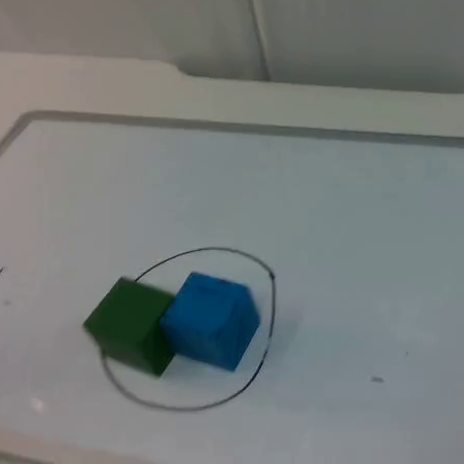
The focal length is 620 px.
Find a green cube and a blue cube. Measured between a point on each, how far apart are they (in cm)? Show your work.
Green cube: at (123, 324), depth ≈ 44.9 cm
Blue cube: at (211, 322), depth ≈ 43.7 cm
Gap in the image plane ≈ 6.4 cm
Depth gap = 44.9 - 43.7 = 1.2 cm
Straight-line distance = √(gap in the image plane² + depth gap²) = √(6.4² + 1.2²) = 6.5 cm
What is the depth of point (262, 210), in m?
0.583
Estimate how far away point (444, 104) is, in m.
0.672
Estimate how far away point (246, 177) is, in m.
0.618
